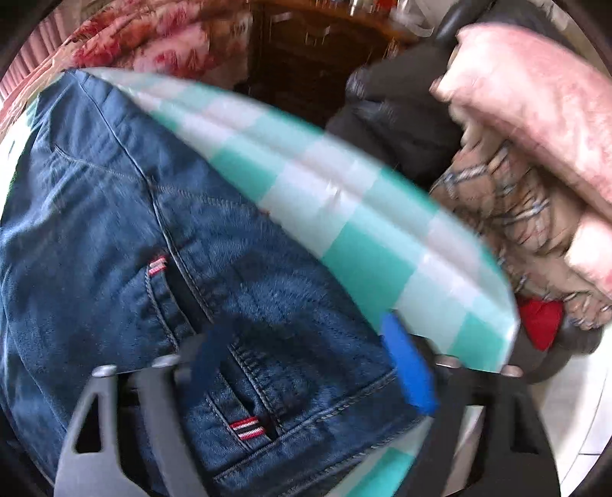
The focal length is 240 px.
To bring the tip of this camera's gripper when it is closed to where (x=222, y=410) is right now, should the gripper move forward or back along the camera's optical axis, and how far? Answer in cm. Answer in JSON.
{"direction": "back", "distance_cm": 2.8}

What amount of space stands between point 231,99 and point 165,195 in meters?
0.107

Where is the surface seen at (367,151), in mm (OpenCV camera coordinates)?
(85, -146, 308)

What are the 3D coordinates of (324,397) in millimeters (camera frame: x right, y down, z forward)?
(9, 77, 112)

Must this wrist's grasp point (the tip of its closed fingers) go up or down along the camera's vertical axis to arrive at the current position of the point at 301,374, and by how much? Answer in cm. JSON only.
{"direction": "down", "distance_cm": 2.7}

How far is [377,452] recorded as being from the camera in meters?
0.102

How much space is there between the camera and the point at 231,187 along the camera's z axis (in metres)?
0.144

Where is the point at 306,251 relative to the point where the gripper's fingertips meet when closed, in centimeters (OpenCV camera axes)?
(-0.1, -3.8, 1.2)

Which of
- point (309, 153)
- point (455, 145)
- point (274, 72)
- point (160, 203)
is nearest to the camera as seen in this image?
point (160, 203)

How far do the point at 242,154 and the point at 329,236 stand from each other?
0.277 feet

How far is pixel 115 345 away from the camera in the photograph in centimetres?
10.2

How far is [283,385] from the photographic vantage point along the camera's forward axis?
11.1 centimetres

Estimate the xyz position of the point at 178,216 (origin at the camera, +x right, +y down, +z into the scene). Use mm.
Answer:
(-81, -24, 132)

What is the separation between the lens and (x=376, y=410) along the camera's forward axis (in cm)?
10.9

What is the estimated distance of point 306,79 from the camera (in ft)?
2.244

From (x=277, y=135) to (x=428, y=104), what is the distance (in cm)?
24.8

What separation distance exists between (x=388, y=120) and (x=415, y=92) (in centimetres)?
7.4

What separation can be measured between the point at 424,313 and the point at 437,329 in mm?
15

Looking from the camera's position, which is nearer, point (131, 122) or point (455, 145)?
point (131, 122)

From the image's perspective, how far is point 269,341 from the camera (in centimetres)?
11.9

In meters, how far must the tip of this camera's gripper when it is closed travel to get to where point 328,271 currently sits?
0.030

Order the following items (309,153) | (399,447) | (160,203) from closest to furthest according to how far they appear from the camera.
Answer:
(399,447)
(160,203)
(309,153)

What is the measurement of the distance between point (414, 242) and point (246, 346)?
0.121m

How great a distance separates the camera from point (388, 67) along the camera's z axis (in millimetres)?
291

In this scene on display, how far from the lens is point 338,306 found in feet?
0.417

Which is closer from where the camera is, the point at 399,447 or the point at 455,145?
the point at 399,447

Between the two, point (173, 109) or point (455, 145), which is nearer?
point (173, 109)
